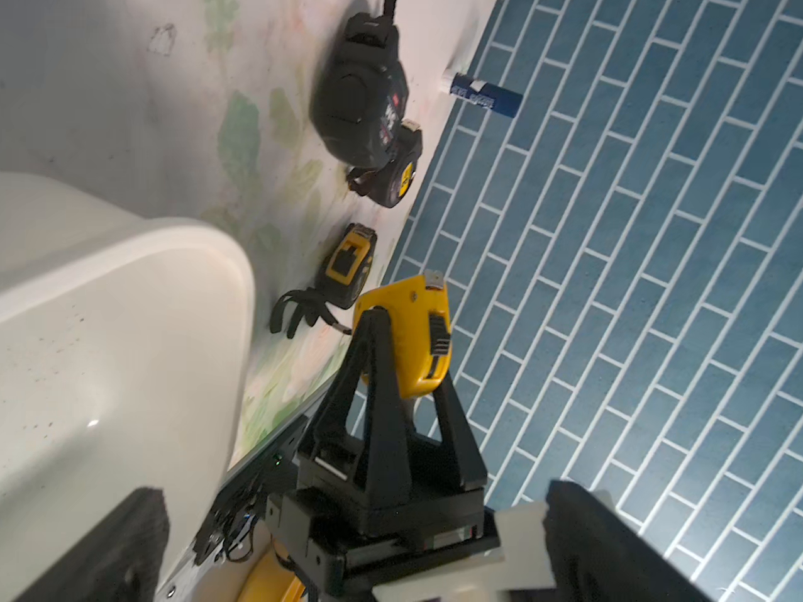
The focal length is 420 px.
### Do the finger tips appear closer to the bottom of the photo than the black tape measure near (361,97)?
Yes.

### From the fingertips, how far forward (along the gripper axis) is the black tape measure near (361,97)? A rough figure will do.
19cm.

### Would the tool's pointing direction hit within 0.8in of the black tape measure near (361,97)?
No.

